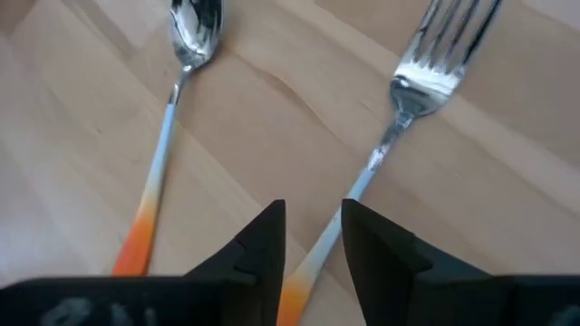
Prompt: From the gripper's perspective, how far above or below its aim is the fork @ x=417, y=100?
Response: Up by 39mm

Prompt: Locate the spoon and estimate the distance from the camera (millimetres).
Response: x=173, y=109, 145mm

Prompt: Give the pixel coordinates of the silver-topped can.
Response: No silver-topped can visible

